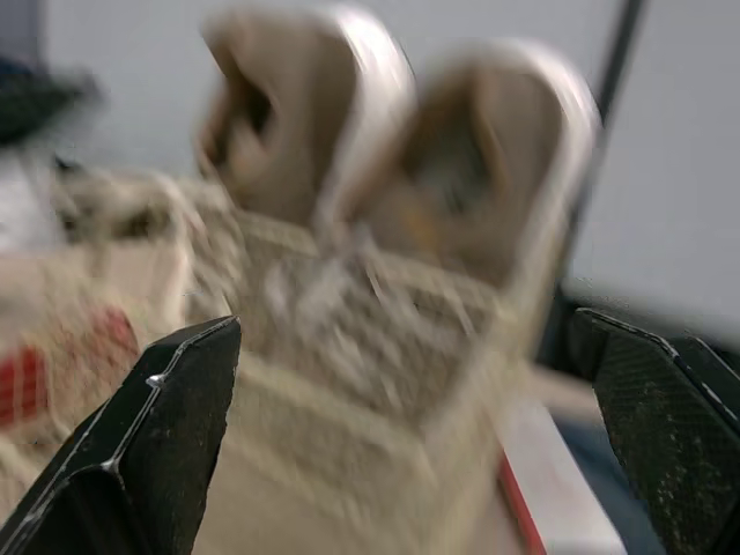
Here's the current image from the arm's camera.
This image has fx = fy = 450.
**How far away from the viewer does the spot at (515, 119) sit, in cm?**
Approximately 18.8 centimeters.

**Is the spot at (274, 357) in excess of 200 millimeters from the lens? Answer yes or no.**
Yes.

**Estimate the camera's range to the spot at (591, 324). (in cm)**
I'd estimate 9.2 centimeters.

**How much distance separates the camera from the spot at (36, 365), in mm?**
It's 266 millimeters away.

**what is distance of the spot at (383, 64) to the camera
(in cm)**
It's roughly 23.5 centimeters from the lens.

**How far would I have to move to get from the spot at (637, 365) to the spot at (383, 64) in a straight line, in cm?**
I get 20.7 centimeters.

